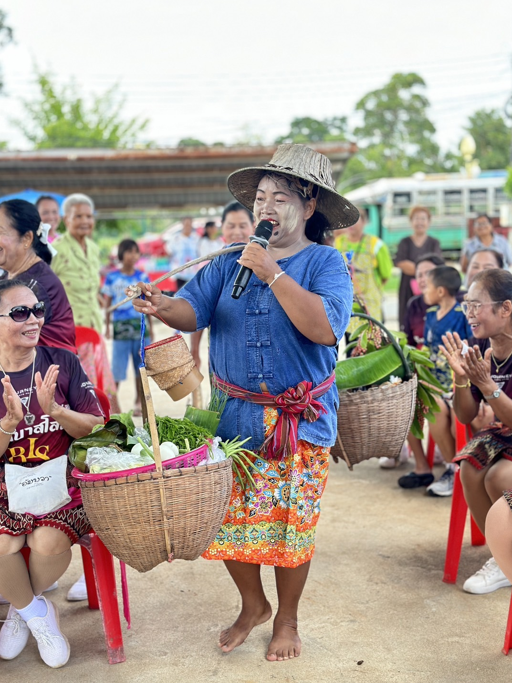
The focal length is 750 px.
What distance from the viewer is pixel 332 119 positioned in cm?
5195

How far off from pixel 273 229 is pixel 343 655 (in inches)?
67.1

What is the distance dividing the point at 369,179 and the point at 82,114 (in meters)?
18.4

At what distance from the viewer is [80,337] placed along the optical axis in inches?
192

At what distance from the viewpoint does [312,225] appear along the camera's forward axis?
10.4ft

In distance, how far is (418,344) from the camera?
538cm

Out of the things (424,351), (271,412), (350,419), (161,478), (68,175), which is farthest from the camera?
(68,175)

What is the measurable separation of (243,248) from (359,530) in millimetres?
2185

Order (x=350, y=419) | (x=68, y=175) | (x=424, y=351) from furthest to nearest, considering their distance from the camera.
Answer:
(x=68, y=175), (x=424, y=351), (x=350, y=419)

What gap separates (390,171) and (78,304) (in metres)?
39.5

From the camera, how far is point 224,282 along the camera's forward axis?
306 centimetres

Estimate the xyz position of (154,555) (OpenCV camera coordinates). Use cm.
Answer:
(-34, 73, 255)

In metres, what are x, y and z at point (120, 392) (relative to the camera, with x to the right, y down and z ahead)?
(-1.58, 0.59, 8.71)

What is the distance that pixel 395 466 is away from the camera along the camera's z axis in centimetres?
557

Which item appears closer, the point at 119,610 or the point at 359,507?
the point at 119,610

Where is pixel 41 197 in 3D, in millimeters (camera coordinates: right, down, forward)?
(-1911, -1281, 6692)

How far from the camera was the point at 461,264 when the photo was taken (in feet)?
29.9

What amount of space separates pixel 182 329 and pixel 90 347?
220 cm

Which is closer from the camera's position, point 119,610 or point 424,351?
point 119,610

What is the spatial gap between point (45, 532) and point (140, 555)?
1.99ft

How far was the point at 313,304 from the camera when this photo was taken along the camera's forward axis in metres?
2.65

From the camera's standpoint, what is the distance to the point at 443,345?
505cm

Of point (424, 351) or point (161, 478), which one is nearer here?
point (161, 478)
